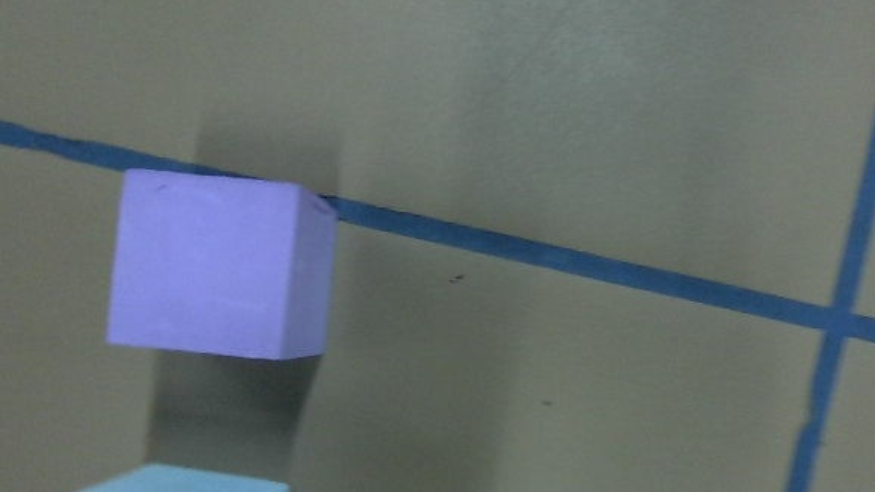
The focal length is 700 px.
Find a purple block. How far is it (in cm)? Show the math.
Location: (223, 258)
Endpoints: (116, 255), (328, 275)
Size in pixels = sqrt((328 - 116)**2 + (275 - 255)**2) = 213 px
Physical size ~ 7.5 cm
Depth = focal length * physical size / size in pixels = 700 * 7.5 / 213 = 24.6 cm
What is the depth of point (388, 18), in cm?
29.4
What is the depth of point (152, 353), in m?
0.292
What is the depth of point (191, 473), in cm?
28.6
